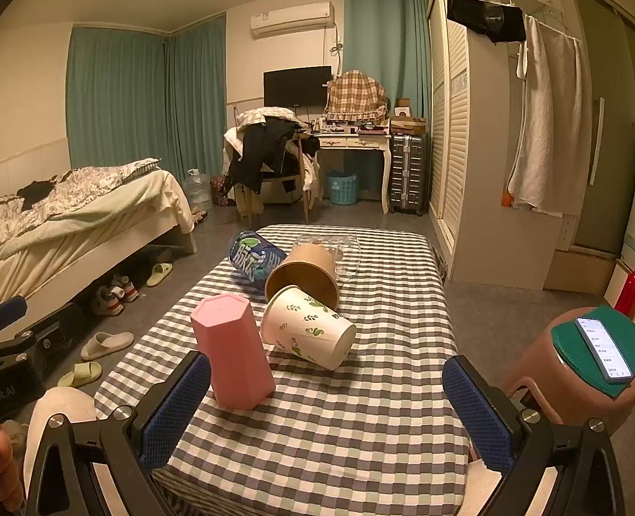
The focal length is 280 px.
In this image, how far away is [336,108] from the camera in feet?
7.666

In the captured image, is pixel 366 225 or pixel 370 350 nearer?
pixel 370 350

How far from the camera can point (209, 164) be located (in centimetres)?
317.8

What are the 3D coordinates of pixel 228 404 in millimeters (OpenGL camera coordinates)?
(-83, -132, -220)

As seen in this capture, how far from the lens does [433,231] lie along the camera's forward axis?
198.0 cm

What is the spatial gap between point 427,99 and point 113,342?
2949mm

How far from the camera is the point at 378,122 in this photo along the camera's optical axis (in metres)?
2.272

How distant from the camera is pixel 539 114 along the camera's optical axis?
79.9 cm

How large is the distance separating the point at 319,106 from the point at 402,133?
0.899 m

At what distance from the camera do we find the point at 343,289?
0.407 m

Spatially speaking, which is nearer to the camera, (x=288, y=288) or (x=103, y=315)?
(x=288, y=288)

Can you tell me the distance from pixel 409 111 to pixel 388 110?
0.196 metres

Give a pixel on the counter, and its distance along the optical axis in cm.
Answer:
(373, 423), 20.5 cm

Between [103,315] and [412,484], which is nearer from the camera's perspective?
[412,484]

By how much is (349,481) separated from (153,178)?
1600mm

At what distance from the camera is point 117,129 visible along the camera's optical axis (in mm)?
2247

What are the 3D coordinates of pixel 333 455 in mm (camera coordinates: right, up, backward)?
(11, -154, -178)

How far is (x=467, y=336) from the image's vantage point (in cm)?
96.9
